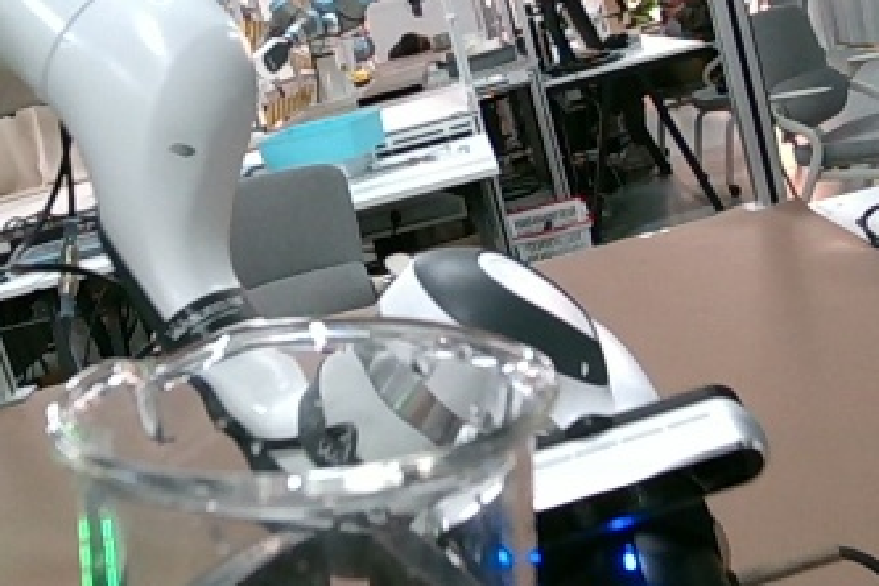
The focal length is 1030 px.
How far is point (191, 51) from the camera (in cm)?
52.3
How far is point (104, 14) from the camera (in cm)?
53.2
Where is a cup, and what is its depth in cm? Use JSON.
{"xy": [307, 492], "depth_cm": 9.5}
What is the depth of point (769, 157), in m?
1.45
